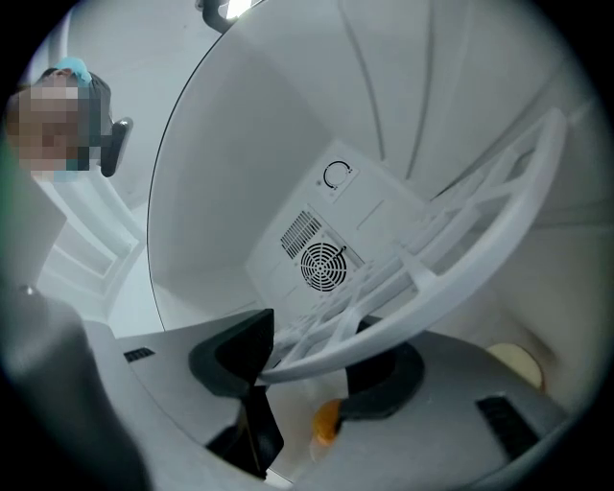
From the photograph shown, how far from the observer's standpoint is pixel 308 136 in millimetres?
179

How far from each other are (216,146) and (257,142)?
1.87 inches

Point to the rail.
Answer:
(384,331)

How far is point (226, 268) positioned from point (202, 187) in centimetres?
20.3

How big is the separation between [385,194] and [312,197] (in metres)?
0.11

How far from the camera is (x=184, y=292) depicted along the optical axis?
0.662 ft

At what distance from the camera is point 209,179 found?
0.460ft

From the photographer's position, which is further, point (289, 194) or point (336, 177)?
point (289, 194)

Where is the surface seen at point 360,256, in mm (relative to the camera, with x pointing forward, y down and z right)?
(202, 21, 75)

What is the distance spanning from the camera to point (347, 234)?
20.9 cm

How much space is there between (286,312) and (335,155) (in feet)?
0.99

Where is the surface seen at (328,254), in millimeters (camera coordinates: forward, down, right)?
(216, 19, 31)

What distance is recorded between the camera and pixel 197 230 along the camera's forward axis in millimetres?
178

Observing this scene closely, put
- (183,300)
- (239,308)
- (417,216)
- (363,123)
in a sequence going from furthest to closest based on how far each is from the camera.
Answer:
1. (239,308)
2. (183,300)
3. (417,216)
4. (363,123)

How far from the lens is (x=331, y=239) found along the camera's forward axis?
0.715ft

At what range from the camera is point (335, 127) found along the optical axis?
16.4 cm

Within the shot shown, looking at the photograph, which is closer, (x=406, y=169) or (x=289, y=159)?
(x=406, y=169)

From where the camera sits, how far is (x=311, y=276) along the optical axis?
23.1cm
